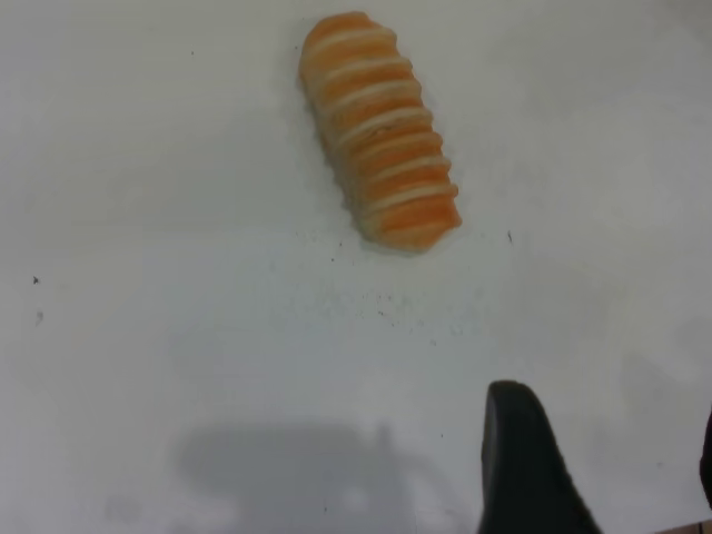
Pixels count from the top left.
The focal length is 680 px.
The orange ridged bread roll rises 42 millimeters from the tabletop.
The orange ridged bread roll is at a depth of 378 millimeters.
